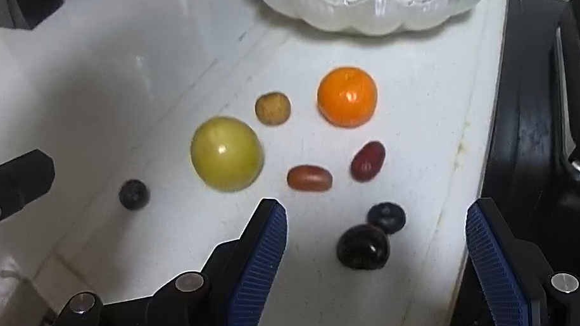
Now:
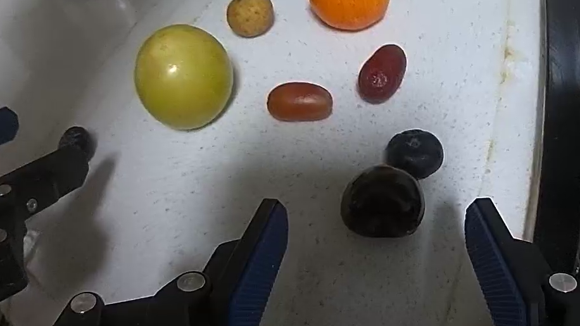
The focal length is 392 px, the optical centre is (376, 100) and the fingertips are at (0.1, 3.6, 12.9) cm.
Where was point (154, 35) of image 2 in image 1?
[208, 122]
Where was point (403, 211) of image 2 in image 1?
[377, 256]
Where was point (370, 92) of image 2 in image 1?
[359, 174]
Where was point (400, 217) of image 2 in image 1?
[375, 259]
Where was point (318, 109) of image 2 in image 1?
[322, 184]
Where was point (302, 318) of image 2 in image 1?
out of view
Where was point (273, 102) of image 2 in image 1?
[290, 178]
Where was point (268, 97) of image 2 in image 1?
[287, 174]
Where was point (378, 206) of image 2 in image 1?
[360, 252]
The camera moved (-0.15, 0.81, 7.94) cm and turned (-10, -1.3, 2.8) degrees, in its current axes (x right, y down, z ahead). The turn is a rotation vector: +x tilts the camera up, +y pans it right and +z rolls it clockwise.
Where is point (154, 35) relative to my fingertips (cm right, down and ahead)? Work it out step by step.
In image 1: (208, 122)
Lens distortion: too large to triangulate
Depth by eye: about 15.6 cm
Right of the camera: about -10.1 cm
Down from the camera: about -3.0 cm
From the fingertips = (right, down, depth) - fingertips = (-10.1, -3.0, 15.6) - (0.1, 3.6, 12.9) = (-10.2, -6.6, 2.7) cm
Between the fingers? no
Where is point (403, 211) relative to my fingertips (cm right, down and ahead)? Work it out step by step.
In image 1: (377, 256)
Lens distortion: too large to triangulate
Depth by eye: about 12.8 cm
Right of the camera: about 0.9 cm
Down from the camera: about 3.8 cm
From the fingertips = (right, down, depth) - fingertips = (0.9, 3.8, 12.8) - (0.1, 3.6, 12.9) = (0.8, 0.2, -0.1) cm
Between the fingers? yes
